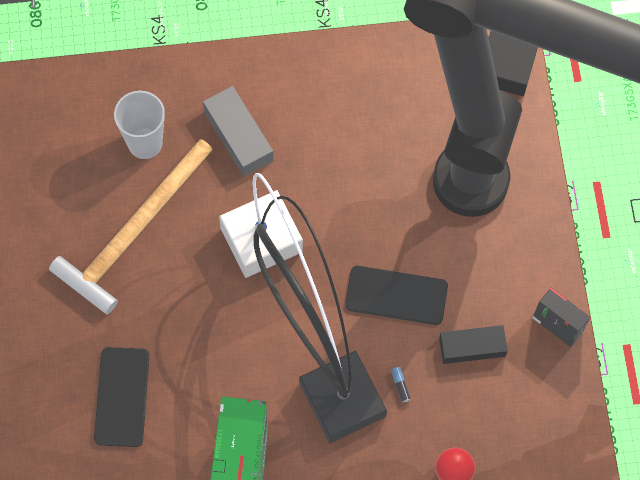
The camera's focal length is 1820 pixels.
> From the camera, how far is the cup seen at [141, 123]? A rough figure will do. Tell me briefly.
Roughly 9 ft from the viewpoint.
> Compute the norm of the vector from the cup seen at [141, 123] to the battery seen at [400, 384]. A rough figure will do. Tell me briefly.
They're about 2 ft apart.
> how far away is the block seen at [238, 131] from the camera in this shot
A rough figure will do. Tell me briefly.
Roughly 9 ft.
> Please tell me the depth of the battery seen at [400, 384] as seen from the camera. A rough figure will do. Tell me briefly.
Approximately 9 ft.
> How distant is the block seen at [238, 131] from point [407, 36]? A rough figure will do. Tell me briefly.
Roughly 1 ft.
